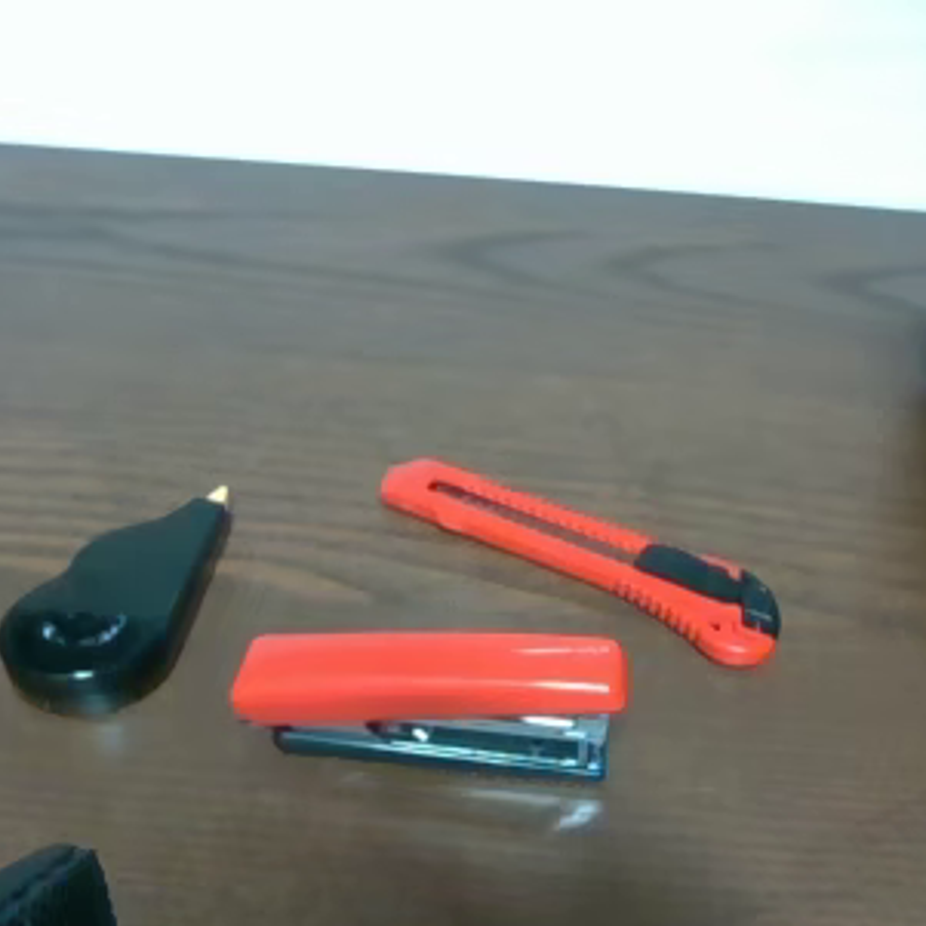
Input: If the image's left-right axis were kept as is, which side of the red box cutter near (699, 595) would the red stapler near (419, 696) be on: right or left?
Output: Left.
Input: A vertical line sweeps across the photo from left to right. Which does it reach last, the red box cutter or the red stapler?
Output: The red box cutter.
